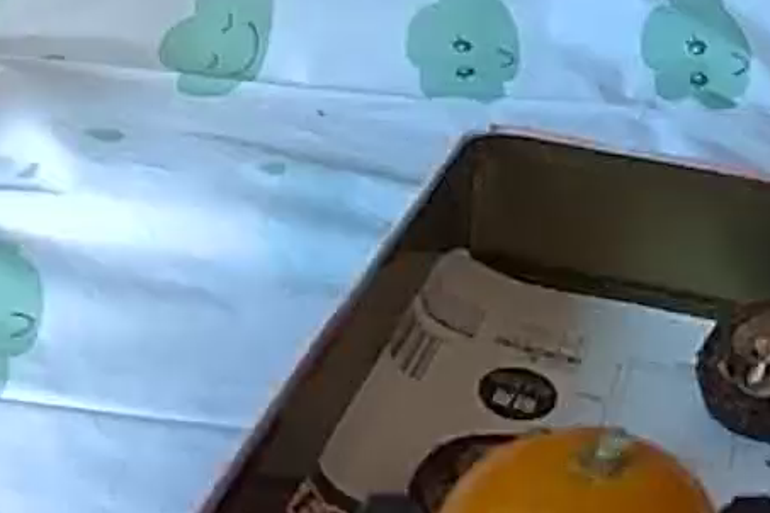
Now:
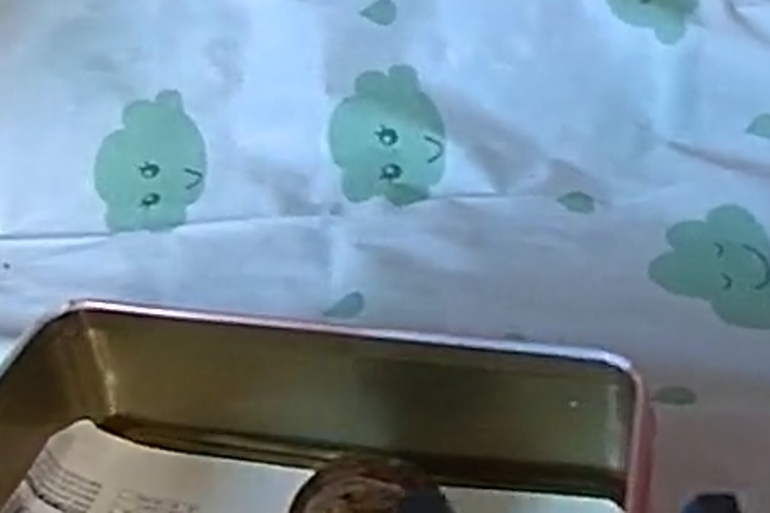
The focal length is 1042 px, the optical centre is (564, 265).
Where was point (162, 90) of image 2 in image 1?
out of view
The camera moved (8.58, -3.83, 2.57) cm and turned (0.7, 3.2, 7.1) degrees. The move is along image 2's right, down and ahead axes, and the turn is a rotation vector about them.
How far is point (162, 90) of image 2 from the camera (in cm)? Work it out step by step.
Same point in image 1: out of view, so can't triangulate
Depth ≈ 38.6 cm
